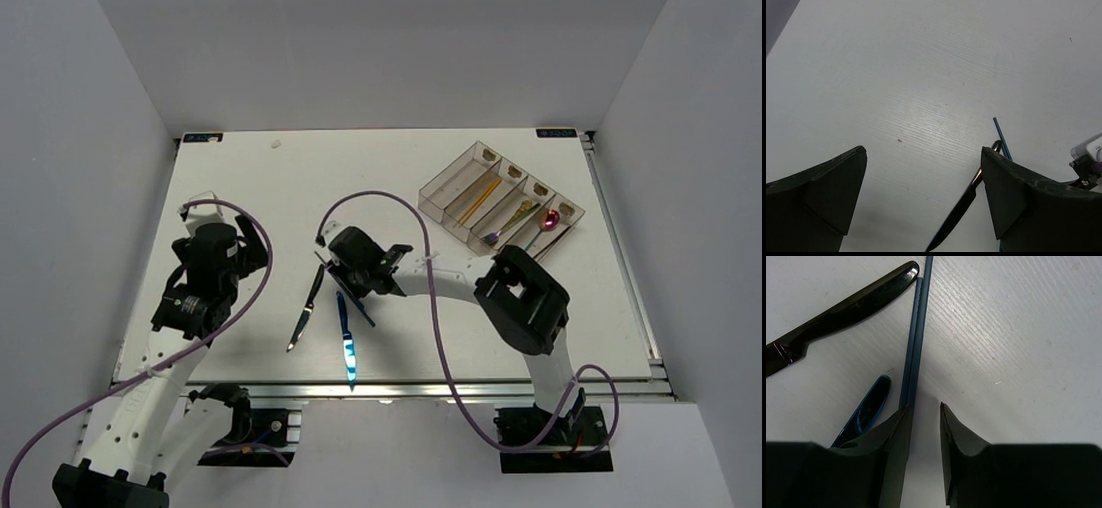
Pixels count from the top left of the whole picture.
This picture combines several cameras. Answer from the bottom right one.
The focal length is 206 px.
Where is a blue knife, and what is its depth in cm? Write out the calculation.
Pixel: (865, 408)
Opposite edges: (856, 409), (874, 421)
Size in pixels = sqrt((874 - 856)^2 + (421 - 409)^2) = 22 px
Real size: about 1.7 cm
Distance = focal length * real size / size in pixels = 206 * 1.7 / 22 = 15.9 cm
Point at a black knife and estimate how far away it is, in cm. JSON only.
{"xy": [844, 305], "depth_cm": 14.0}
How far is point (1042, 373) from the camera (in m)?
0.16
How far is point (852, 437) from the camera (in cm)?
16.3
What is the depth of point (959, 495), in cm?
6.5
